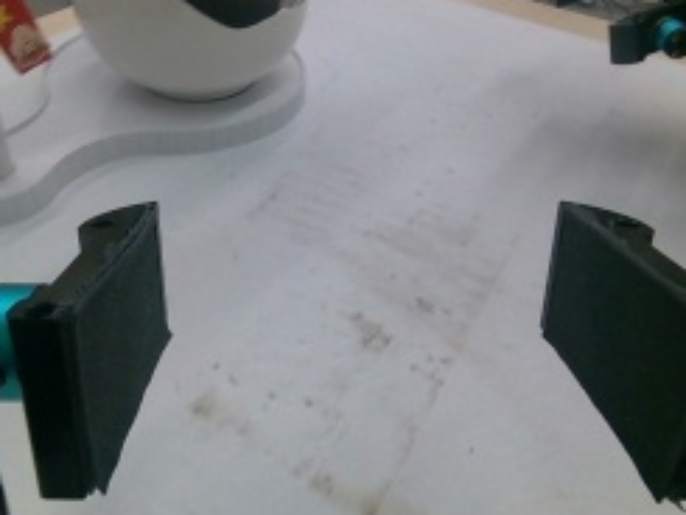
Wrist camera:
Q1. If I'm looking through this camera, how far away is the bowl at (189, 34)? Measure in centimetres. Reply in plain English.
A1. The z-distance from the camera to the bowl at (189, 34) is 30.3 cm.

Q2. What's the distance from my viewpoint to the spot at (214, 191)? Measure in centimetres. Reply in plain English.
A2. The spot at (214, 191) sits 31.4 cm from the camera.

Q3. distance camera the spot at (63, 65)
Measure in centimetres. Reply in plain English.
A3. The distance between the camera and the spot at (63, 65) comes out to 37.3 cm.

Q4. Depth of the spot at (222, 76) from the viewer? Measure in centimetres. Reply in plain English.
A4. The image puts the spot at (222, 76) at a depth of 32.9 cm.

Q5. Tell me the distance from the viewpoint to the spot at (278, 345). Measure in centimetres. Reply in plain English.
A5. In camera coordinates, the spot at (278, 345) has a depth of 24.7 cm.

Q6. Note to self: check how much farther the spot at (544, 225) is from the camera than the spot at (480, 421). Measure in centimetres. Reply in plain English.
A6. Behind the spot at (480, 421), at a greater camera distance, sits the spot at (544, 225), by 9.5 cm.

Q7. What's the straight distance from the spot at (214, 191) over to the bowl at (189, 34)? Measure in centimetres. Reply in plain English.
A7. In the real scene, the spot at (214, 191) and the bowl at (189, 34) are separated by 8.1 cm, point to point.

